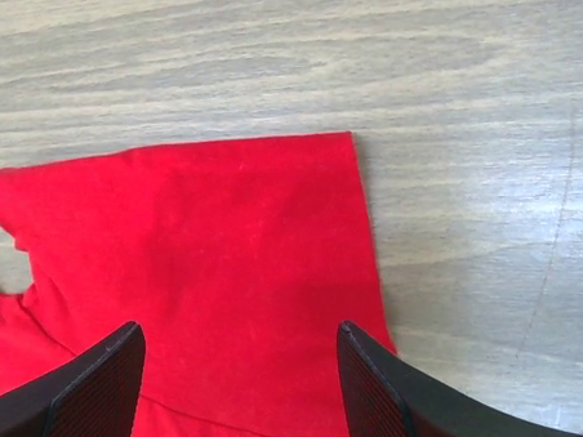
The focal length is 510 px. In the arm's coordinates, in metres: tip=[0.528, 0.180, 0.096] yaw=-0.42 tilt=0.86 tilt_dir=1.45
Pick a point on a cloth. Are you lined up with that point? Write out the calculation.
Cloth: pixel (230, 244)
Where the gripper would land if lowered straight down: (298, 300)
Offset right in the image: about -0.029 m
Offset up in the image: about 0.024 m
Image right, in the arm's axes = (cos(yaw), sin(yaw)) = (cos(-0.42), sin(-0.42)) = (0.913, -0.408)
Image up, in the arm's axes = (-sin(yaw), cos(yaw)) = (0.408, 0.913)
Move = offset right * image right + offset up * image up = -0.029 * (0.913, -0.408) + 0.024 * (0.408, 0.913) = (-0.017, 0.034) m
Target = tip + move = (0.528, 0.180) + (-0.017, 0.034) = (0.511, 0.214) m
Length of the move = sqrt((-0.017)^2 + 0.034^2) = 0.038 m
Lined up (within 0.02 m)? 0.038 >= 0.02, so no
